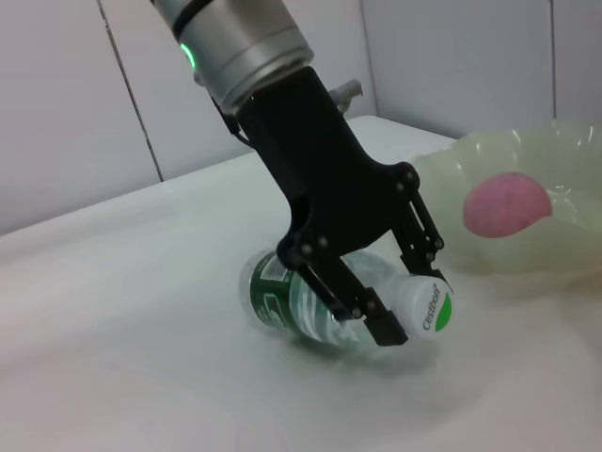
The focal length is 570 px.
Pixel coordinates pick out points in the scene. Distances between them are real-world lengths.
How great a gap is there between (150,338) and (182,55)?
1.546 ft

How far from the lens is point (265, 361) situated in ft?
1.320

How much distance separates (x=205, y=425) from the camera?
0.358 metres

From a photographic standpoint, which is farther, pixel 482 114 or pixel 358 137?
pixel 358 137

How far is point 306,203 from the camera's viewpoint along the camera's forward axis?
27.7 centimetres

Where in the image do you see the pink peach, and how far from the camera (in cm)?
(506, 203), 42.5 cm

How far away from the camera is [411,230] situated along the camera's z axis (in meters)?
0.310

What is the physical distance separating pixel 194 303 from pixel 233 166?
365 mm

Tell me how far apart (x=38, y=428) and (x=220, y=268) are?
0.684ft

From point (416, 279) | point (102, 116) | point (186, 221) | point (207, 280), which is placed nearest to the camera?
point (416, 279)

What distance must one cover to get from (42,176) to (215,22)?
0.599 m

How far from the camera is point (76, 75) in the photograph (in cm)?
74.8

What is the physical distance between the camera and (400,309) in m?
0.296

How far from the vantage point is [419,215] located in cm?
31.3

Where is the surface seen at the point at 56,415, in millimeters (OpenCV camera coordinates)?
(-173, 130, 397)

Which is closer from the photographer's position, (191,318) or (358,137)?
(191,318)

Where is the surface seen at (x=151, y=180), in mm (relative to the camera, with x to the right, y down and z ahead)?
(-227, -68, 834)

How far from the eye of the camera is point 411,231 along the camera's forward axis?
12.23 inches
